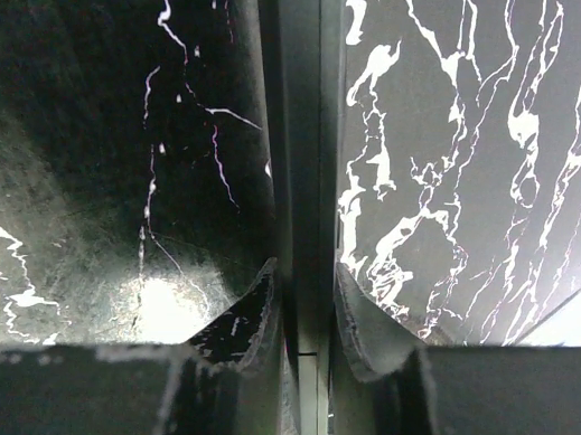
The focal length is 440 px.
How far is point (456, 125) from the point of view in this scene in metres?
0.166

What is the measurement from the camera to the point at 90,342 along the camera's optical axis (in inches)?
4.99

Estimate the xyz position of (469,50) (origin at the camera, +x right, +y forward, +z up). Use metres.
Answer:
(0.063, 0.149, 0.058)

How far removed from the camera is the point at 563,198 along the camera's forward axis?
0.264m

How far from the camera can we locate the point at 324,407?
0.442 feet

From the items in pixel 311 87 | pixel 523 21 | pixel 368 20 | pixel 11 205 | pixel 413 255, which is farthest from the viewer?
pixel 413 255

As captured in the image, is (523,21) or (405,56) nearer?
(405,56)

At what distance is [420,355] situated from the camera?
0.038 m

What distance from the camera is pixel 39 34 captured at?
84 mm

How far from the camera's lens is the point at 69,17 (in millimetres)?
85

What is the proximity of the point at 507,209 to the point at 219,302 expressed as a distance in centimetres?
16.6

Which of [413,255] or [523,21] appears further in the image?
[413,255]

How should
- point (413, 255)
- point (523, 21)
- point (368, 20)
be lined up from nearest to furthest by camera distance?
point (368, 20) → point (523, 21) → point (413, 255)

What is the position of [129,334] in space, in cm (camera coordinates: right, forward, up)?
(-4.8, 13.3, -3.5)

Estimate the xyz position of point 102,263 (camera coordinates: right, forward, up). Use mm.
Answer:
(-49, 116, -12)

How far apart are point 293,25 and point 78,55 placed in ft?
0.161

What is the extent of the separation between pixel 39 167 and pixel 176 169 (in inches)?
1.18

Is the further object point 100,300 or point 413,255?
point 413,255

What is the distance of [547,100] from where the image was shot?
193 mm

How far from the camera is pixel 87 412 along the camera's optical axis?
0.106ft

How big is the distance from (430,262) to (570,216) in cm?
14.5

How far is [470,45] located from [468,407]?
0.145 m

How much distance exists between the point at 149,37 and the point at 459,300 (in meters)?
0.225
